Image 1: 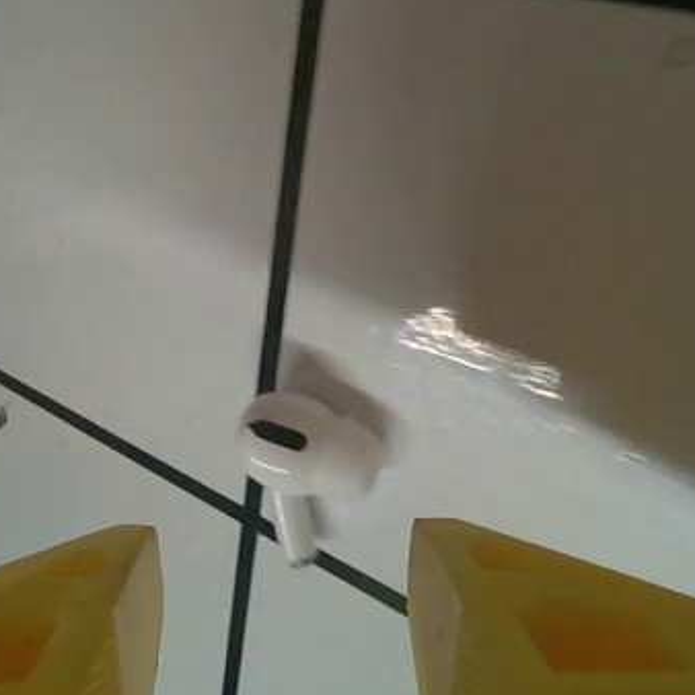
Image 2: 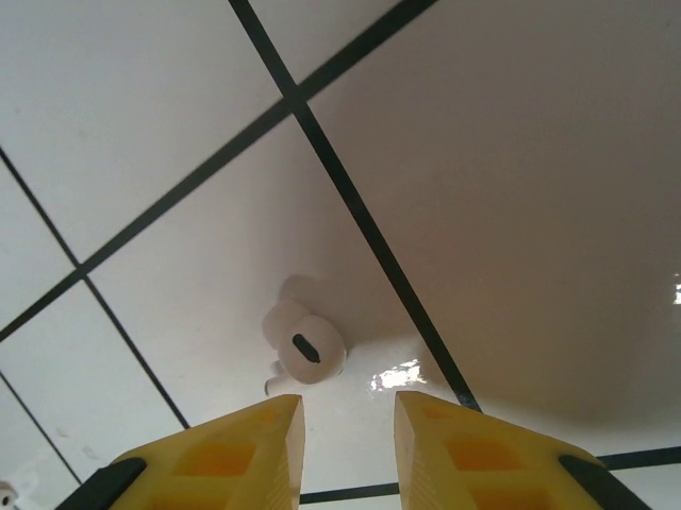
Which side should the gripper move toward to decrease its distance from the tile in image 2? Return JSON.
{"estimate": "right"}
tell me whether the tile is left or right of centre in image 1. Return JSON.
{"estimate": "left"}
